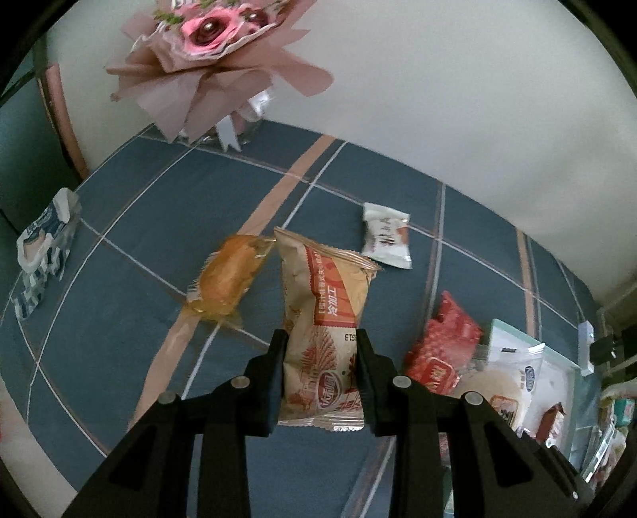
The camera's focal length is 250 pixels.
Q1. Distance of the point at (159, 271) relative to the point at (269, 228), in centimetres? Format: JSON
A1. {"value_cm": 14}

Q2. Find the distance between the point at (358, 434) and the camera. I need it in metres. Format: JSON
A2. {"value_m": 0.19}

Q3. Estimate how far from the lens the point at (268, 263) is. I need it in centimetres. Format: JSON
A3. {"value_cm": 26}

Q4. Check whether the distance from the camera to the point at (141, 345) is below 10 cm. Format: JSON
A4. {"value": false}

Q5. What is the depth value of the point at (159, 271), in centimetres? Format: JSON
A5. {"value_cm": 24}

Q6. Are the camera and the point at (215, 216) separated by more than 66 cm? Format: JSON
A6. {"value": false}

